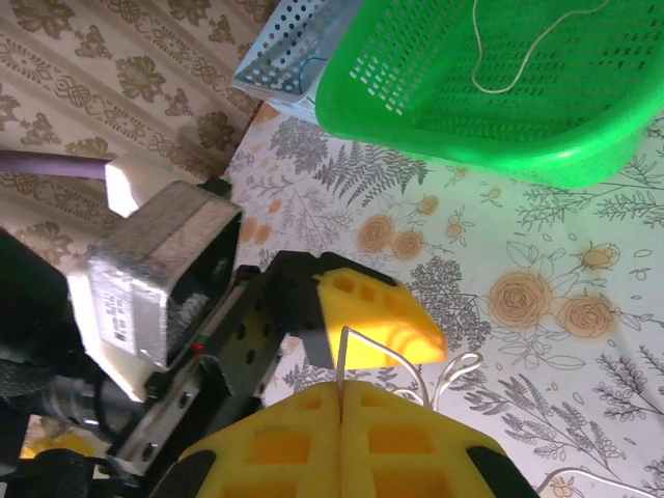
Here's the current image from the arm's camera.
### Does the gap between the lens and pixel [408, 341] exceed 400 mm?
no

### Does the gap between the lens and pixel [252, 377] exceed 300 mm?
no

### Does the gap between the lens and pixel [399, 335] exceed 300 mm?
no

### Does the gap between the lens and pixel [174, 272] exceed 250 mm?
no

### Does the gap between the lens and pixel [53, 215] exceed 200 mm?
yes

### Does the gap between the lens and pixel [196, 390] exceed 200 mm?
no

